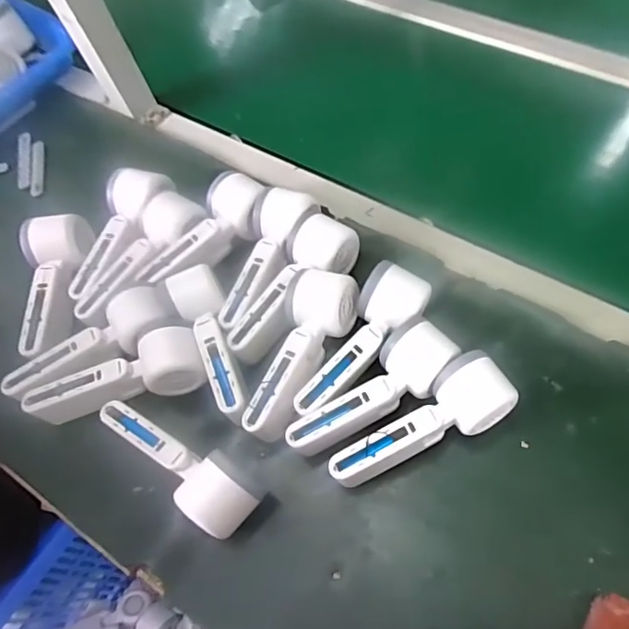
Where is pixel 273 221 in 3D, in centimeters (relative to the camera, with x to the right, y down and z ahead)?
(-3.7, -8.9, 55.6)

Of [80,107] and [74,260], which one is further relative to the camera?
[80,107]

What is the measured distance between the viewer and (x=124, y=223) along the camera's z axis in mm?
596

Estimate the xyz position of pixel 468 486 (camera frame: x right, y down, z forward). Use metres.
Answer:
(0.133, 0.149, 0.416)

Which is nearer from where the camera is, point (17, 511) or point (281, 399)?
point (281, 399)

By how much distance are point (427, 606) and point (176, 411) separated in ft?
0.978

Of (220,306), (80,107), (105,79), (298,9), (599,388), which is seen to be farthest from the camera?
(298,9)

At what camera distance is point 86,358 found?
518 mm

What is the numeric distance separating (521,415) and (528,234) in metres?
0.276

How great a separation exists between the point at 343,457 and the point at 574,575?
0.678ft

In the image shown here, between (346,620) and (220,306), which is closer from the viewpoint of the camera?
(346,620)

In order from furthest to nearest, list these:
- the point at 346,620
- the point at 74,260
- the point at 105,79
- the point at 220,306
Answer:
the point at 105,79 > the point at 74,260 > the point at 220,306 > the point at 346,620

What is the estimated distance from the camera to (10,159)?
73.6 cm

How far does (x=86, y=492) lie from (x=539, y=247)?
560mm

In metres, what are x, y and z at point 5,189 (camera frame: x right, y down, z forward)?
(-0.363, -0.140, 0.700)

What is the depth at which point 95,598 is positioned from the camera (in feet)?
3.043

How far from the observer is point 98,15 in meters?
0.663

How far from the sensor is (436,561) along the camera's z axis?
0.391 m

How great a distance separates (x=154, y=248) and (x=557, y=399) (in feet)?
1.388

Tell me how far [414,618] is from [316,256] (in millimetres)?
341

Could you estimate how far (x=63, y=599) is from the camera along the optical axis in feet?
2.806

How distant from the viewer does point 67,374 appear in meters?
0.513

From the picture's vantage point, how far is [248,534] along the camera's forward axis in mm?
431
